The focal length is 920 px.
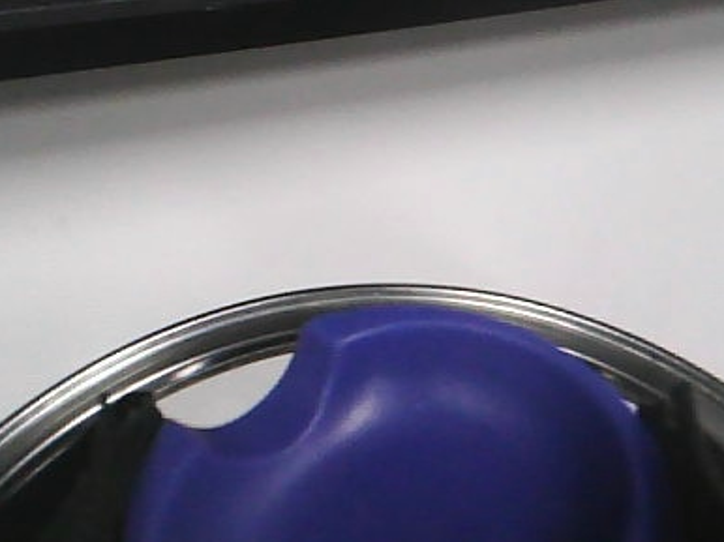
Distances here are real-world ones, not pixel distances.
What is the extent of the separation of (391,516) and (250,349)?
0.246 ft

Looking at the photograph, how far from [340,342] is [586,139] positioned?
391 millimetres

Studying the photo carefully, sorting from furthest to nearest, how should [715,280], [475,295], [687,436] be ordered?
1. [715,280]
2. [475,295]
3. [687,436]

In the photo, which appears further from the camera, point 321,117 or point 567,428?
point 321,117

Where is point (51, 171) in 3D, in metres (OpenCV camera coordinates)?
(-0.126, -0.041, 0.379)

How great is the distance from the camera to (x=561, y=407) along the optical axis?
0.10 meters

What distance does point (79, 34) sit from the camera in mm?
295

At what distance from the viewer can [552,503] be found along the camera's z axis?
3.83 inches

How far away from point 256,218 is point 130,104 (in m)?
0.08

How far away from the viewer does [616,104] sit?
466 millimetres

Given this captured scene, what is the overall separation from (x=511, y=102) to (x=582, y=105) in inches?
1.65

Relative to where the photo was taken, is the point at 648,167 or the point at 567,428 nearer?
the point at 567,428

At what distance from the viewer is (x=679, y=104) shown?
48.0 centimetres

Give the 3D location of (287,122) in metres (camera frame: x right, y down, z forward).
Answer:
(-0.033, -0.066, 0.407)

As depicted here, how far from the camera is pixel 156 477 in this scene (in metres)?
0.09

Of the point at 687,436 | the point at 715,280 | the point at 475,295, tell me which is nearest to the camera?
the point at 687,436

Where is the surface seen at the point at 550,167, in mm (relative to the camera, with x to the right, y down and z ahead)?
(97, -53, 466)

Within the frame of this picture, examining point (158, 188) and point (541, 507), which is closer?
point (541, 507)

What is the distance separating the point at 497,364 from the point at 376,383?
0.046 feet

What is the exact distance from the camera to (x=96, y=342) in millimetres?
414

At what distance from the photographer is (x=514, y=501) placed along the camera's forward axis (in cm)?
9.8

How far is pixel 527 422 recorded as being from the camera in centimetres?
10.1

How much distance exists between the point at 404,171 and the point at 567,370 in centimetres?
34.1
